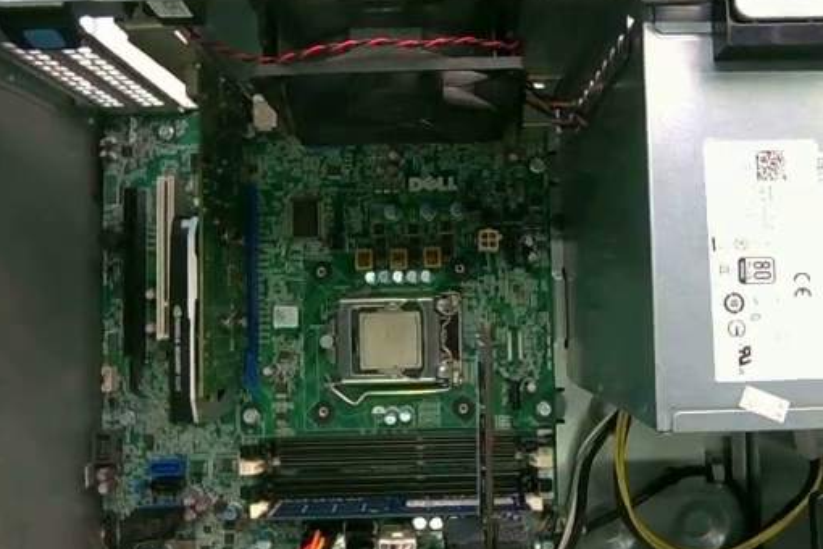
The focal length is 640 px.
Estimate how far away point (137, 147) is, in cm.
34.9
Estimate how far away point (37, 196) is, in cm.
29.9
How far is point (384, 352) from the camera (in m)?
0.34
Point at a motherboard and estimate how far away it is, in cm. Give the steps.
Position in the image: (325, 312)
Edge pixels: (104, 317), (552, 335)
Apparent size = √((552 - 104)² + (335 - 317)²) = 448 px
True size ≈ 24.2 cm
Distance = focal length × true size / apparent size = 640 × 24.2 / 448 = 34.6 cm
